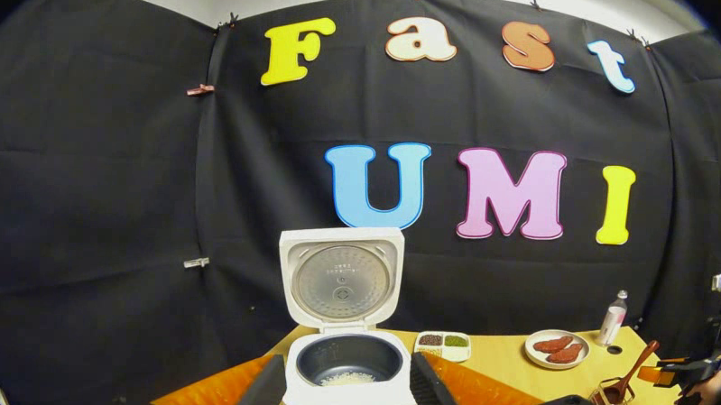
- How far does the point at (315, 188) lie from the point of view of this shot?
- 93.3 centimetres
- Distance of the point at (205, 246) from the lens?
- 94.7 centimetres
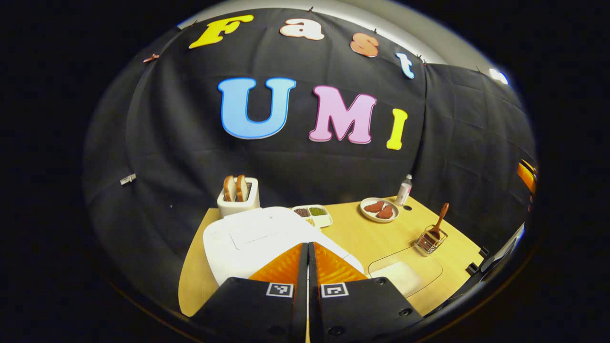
- How far does the point at (211, 228) lie from the point of view of this shot?
- 25.0 centimetres
- Distance of the point at (307, 215) from the lens?
- 62.8 centimetres
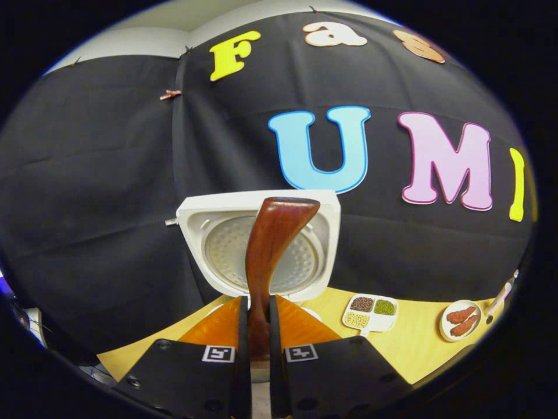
- How far does the point at (205, 219) lie from the point of view of this shot?
- 24.1 centimetres
- Distance of the point at (273, 260) from the lens?
- 10.4 centimetres
